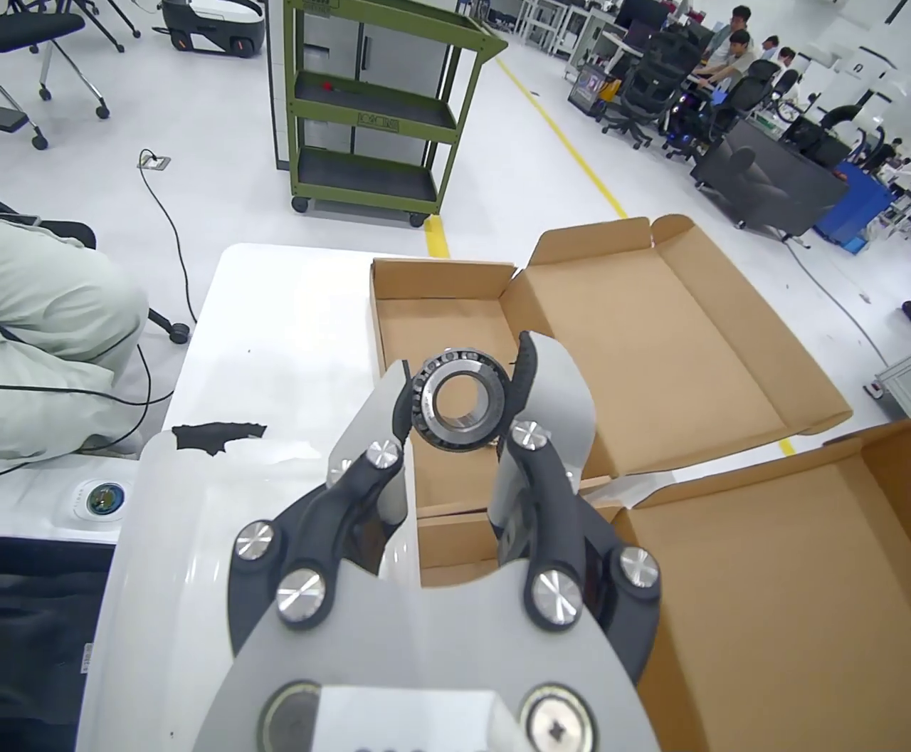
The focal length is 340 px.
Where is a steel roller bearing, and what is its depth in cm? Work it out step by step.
Position in the image: (475, 429)
Edge pixels: (460, 348), (460, 451)
Apparent size = 451 - 348 = 103 px
Actual size ≈ 3.7 cm
Distance from the camera = focal length * actual size / apparent size = 340 * 3.7 / 103 = 12.2 cm
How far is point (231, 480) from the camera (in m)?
0.324
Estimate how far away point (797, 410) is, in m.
0.344
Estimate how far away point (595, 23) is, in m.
3.523
